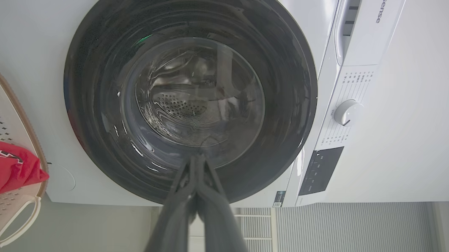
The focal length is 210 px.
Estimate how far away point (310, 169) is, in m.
0.548
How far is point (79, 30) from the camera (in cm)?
34.3
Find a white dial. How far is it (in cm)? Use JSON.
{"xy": [347, 112], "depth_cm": 44.7}
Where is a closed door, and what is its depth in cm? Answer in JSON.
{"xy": [190, 97], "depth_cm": 48.3}
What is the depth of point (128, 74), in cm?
42.5
